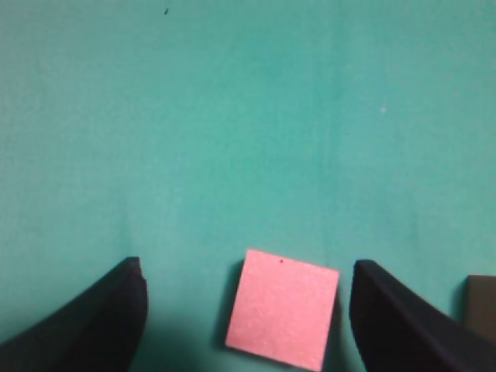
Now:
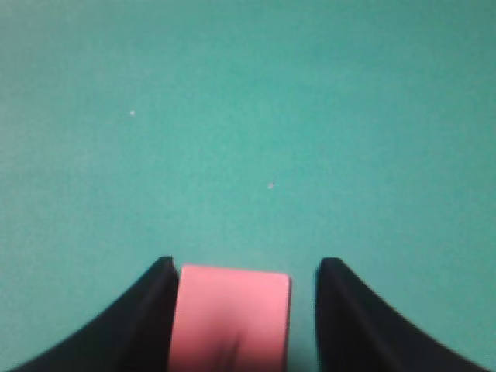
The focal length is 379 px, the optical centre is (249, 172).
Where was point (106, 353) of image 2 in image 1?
on the gripper
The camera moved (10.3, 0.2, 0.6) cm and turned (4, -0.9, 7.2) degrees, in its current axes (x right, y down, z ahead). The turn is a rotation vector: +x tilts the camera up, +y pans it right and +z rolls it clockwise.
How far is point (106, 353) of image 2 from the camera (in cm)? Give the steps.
In image 1: it moves with the camera, so can't triangulate
Depth by eye ~ 6.9 cm
